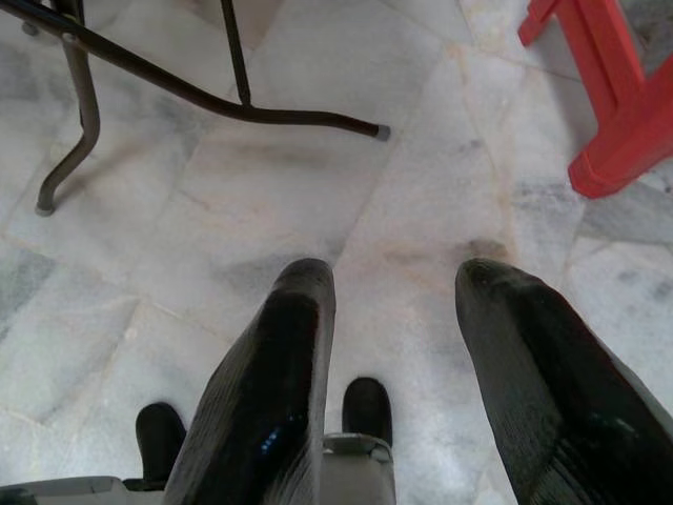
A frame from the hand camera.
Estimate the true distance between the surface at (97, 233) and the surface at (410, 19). About 694 mm.
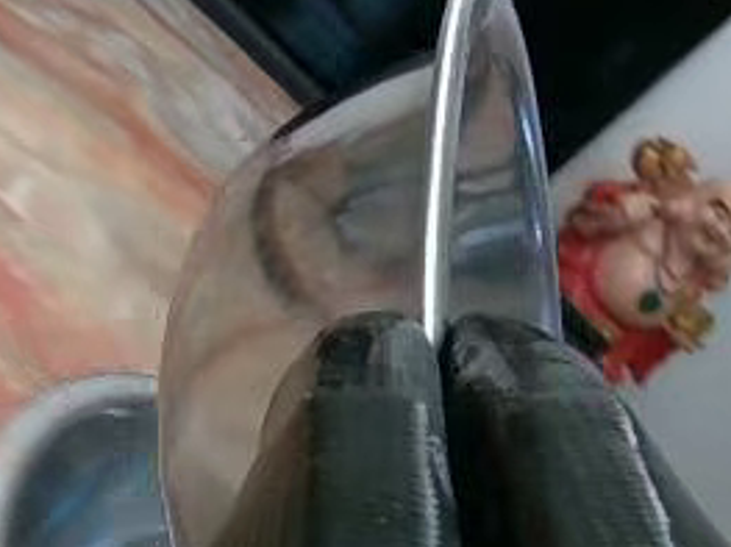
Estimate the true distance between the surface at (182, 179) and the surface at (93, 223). About 130 mm.
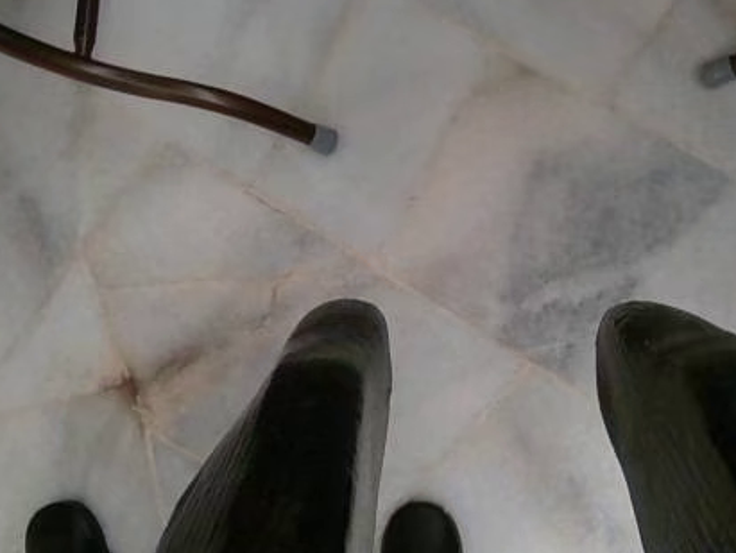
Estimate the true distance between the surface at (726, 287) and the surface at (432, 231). About 275 mm.
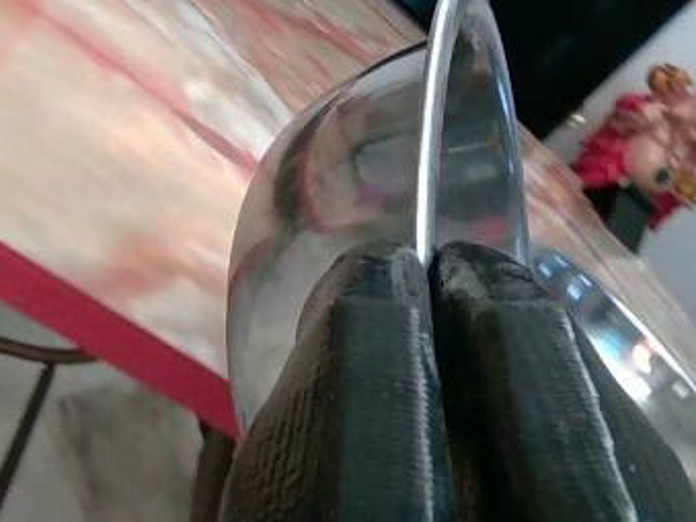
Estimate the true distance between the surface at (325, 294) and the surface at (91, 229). About 188 mm.
